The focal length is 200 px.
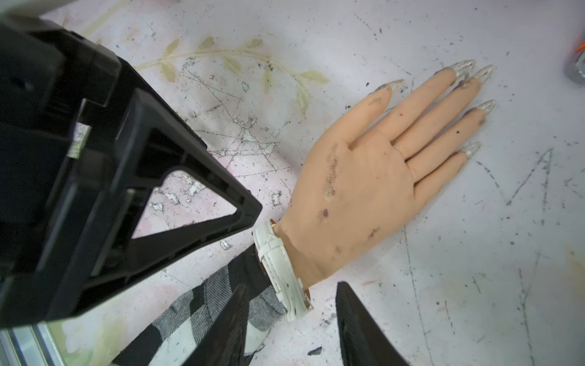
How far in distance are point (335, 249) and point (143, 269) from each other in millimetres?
105

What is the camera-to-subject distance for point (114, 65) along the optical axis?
0.091 m

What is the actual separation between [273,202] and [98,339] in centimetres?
21.9

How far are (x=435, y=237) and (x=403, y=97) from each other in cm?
11.0

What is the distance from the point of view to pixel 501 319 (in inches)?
5.64

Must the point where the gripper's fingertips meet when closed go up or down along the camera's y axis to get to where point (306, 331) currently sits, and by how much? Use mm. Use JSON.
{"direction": "down", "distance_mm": 65}

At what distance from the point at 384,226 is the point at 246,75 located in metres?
0.183

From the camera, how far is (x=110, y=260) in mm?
64

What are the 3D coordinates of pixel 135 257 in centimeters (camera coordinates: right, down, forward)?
(-5.6, 2.6, 7.4)

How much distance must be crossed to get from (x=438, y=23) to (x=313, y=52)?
11.0cm

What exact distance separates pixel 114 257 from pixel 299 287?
0.330ft

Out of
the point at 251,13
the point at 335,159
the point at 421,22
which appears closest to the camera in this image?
the point at 335,159

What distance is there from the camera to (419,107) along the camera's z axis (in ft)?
0.489

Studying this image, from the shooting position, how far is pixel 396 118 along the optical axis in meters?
0.148

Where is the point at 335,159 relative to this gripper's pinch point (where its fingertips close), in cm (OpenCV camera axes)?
(2.9, -6.2, 3.4)

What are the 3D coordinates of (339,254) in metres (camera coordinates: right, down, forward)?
(0.033, 0.047, 0.137)

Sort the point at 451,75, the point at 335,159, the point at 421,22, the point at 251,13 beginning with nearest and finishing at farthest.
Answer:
1. the point at 335,159
2. the point at 451,75
3. the point at 421,22
4. the point at 251,13

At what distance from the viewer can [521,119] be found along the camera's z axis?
156 mm

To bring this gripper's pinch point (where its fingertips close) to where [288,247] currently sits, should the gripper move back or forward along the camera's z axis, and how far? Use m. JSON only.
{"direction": "forward", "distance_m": 0.040}

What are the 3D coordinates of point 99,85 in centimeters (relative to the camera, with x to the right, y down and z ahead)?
(-8.4, -3.8, 9.0)

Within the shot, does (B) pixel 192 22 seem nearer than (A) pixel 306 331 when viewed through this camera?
No

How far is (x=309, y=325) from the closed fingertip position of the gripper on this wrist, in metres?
0.096

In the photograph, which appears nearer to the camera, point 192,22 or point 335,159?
point 335,159

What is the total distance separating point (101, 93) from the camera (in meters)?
0.091

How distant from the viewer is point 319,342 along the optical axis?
165 millimetres

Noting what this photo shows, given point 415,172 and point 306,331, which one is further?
point 306,331

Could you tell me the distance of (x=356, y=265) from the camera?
16.6 cm
